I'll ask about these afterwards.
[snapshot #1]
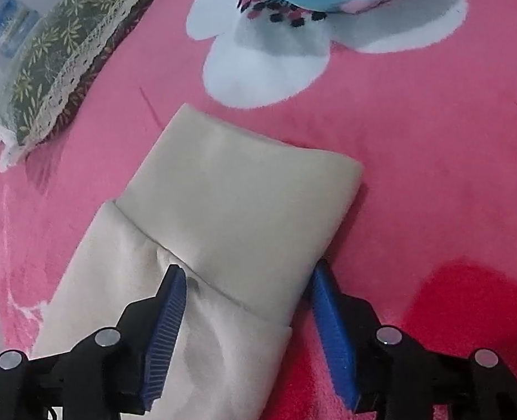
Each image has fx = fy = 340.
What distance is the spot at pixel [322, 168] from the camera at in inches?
4.7
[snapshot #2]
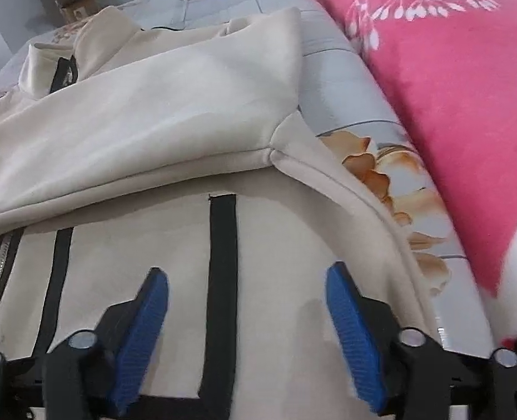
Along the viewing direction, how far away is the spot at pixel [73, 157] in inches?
9.2
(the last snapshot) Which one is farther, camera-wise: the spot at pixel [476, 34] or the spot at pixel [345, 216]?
spot at pixel [476, 34]
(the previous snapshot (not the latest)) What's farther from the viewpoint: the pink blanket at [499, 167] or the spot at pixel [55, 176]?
spot at pixel [55, 176]
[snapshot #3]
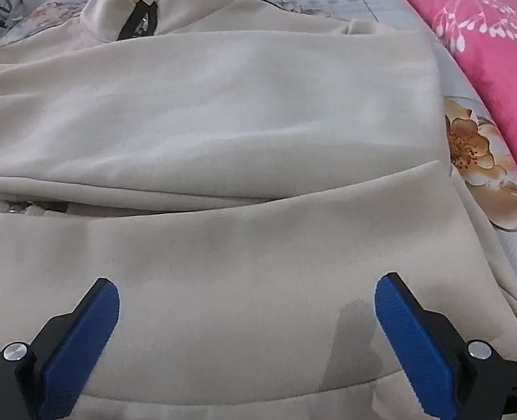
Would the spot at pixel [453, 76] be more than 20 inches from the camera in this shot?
No
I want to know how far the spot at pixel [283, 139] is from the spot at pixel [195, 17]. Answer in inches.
8.0
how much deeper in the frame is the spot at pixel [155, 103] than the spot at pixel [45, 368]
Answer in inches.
5.8
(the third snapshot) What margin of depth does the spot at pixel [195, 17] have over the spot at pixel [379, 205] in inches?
5.3
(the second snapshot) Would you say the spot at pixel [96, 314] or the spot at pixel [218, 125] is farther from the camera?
spot at pixel [218, 125]
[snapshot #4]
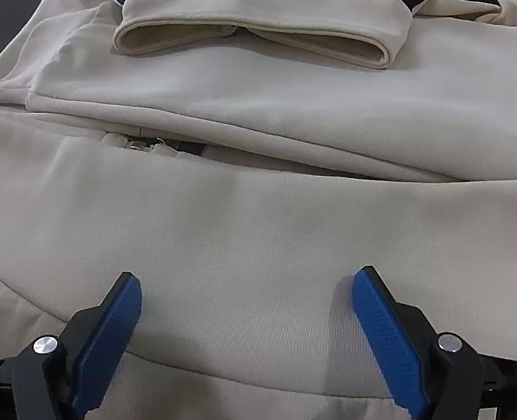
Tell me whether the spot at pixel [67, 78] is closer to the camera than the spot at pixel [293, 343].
No
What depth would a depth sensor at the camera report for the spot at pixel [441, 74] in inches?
6.4
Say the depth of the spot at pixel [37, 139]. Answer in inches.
6.4
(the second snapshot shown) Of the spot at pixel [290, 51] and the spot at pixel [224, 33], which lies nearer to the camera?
spot at pixel [290, 51]
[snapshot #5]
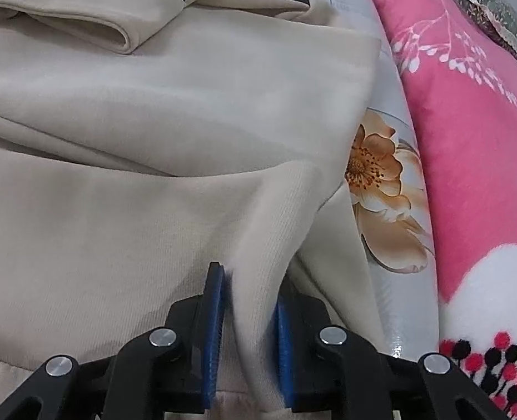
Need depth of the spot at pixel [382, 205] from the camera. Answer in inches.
6.8
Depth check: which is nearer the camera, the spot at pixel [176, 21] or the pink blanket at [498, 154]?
spot at pixel [176, 21]
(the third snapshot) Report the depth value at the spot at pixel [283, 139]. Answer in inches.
6.5
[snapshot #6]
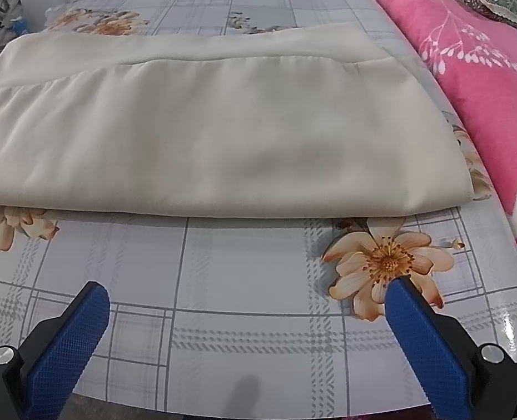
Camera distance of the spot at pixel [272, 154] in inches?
9.4
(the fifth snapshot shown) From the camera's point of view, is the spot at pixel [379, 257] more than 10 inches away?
No
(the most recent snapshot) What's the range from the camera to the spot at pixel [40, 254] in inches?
8.2
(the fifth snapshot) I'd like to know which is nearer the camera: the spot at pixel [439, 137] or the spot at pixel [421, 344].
spot at pixel [421, 344]
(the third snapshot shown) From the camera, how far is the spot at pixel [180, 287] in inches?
5.6
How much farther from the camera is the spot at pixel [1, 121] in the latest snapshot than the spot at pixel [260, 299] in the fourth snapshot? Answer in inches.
5.2
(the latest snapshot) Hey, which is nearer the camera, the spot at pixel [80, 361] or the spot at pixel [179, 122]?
spot at pixel [80, 361]
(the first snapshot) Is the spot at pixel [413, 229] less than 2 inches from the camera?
No
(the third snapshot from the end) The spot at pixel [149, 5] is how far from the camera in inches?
8.0
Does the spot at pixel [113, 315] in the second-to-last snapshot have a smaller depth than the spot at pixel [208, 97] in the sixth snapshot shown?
Yes
